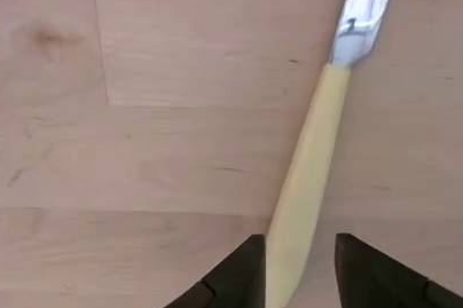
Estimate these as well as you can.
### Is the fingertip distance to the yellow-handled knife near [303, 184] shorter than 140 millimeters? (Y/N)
Y

